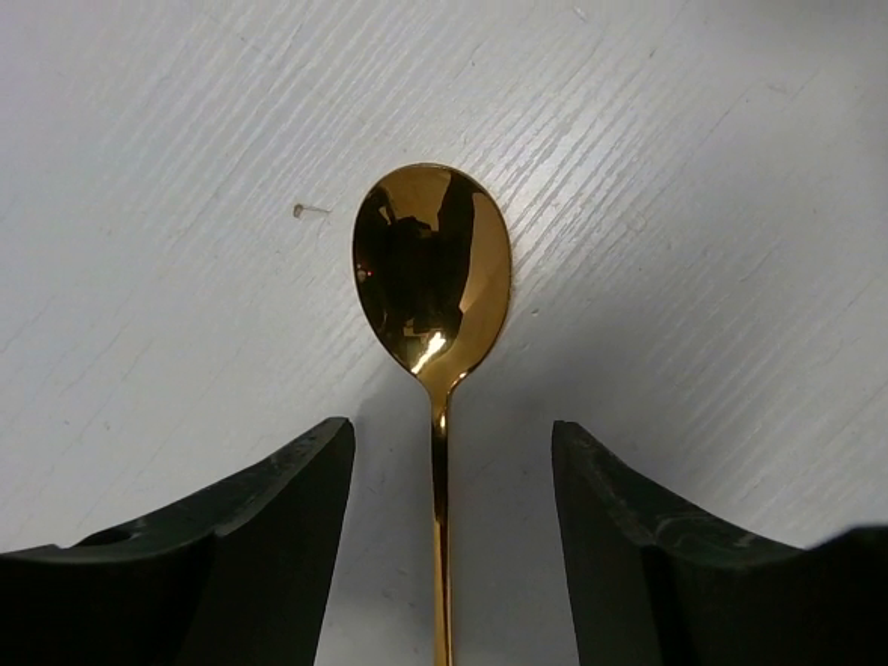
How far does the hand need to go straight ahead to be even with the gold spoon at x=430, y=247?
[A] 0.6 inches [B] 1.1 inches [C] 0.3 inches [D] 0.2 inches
B
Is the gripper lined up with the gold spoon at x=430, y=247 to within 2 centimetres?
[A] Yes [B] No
B
